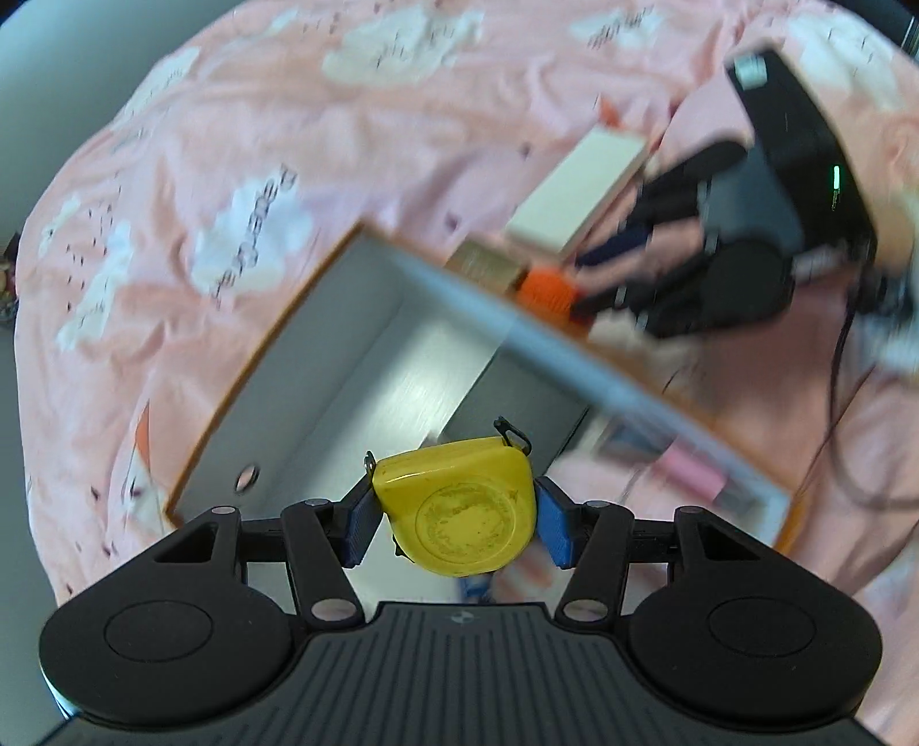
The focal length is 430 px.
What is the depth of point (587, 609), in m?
0.060
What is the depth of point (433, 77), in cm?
37.0
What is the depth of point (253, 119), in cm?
33.7
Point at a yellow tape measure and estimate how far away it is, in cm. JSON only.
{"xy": [459, 510], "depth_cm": 12.5}
